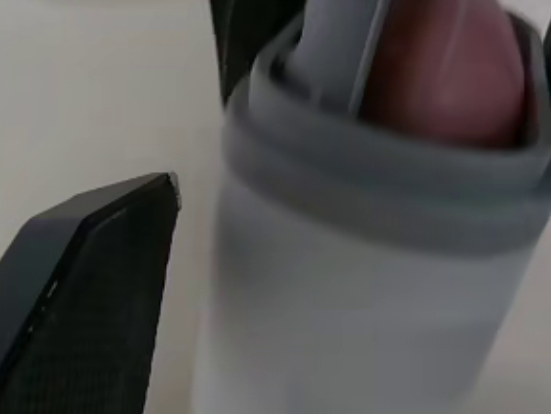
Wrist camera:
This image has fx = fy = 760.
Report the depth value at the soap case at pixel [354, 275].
Approximately 91 mm.
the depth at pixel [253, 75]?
Approximately 97 mm.
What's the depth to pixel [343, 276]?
Approximately 92 mm.
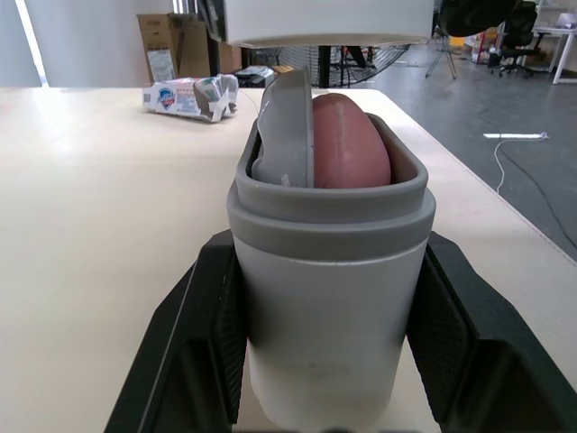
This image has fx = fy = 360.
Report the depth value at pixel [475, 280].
Approximately 67 mm.
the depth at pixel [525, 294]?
Approximately 153 mm.
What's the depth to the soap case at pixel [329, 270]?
Approximately 63 mm.
